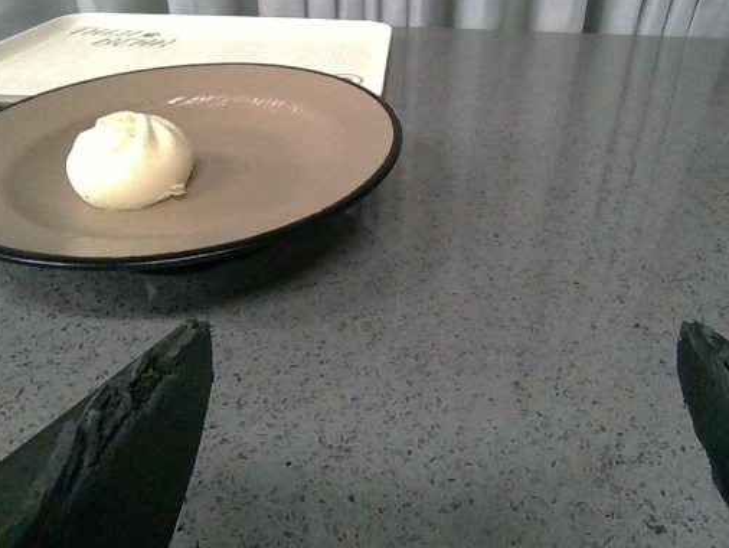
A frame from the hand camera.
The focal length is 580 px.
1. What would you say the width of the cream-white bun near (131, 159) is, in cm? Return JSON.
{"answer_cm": 5.8}
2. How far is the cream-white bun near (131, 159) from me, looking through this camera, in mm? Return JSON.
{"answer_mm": 262}
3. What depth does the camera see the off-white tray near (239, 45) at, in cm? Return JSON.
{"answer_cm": 60.9}
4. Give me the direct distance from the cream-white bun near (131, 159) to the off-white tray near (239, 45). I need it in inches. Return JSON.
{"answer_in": 15.0}
